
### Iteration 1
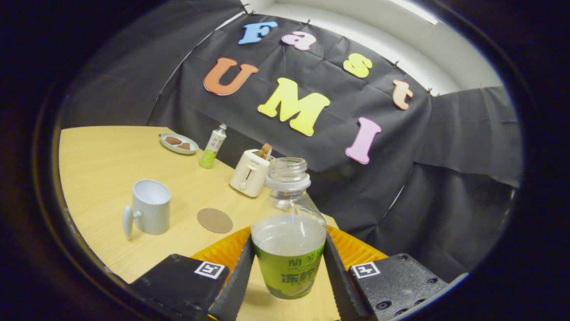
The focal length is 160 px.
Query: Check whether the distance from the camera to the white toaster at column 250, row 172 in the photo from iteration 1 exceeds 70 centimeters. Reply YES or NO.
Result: NO.

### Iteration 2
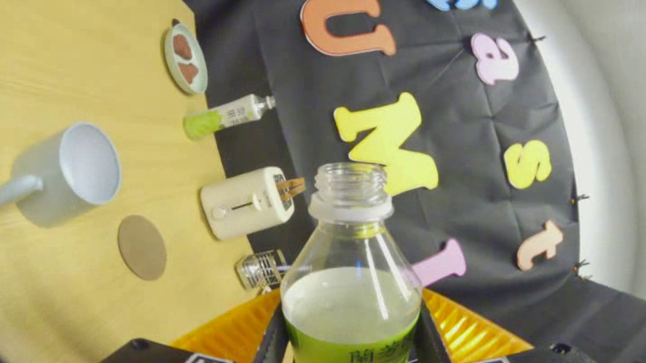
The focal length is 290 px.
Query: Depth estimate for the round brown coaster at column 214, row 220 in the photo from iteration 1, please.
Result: 35.0 centimeters.
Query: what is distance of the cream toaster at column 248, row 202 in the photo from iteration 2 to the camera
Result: 54.3 centimeters.

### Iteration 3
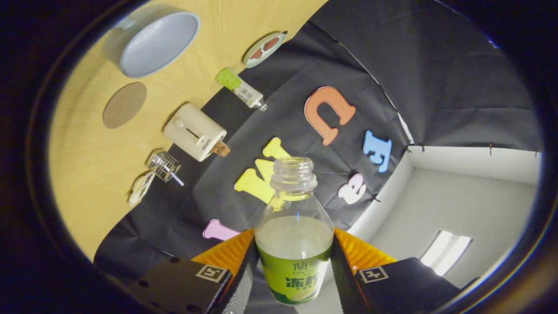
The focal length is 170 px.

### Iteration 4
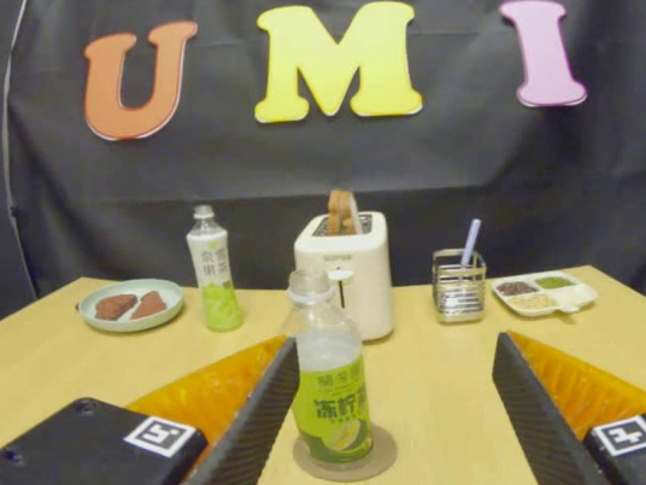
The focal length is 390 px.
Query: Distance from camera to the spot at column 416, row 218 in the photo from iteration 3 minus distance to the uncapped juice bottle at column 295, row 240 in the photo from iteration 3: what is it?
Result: 100.5 centimeters.
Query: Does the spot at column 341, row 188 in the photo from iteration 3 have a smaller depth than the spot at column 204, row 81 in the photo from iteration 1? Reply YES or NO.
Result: NO.
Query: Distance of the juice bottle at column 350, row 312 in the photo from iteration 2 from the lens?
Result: 9.8 centimeters.
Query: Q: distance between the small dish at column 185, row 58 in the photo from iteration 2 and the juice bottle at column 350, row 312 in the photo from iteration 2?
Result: 73.6 centimeters.
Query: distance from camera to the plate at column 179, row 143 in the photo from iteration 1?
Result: 64.4 centimeters.
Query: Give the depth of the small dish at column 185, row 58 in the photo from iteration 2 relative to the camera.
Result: 60.5 centimeters.
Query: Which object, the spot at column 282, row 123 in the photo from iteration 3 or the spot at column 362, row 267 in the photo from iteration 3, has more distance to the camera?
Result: The spot at column 282, row 123 in the photo from iteration 3.
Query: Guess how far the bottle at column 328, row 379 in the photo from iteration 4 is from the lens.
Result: 25.7 centimeters.
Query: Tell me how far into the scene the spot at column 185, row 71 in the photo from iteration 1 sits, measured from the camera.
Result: 73.6 centimeters.
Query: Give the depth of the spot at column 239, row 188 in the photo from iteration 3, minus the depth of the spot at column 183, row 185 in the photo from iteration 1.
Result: 38.4 centimeters.
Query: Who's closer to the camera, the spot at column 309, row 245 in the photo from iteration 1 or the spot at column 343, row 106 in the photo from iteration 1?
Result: The spot at column 309, row 245 in the photo from iteration 1.
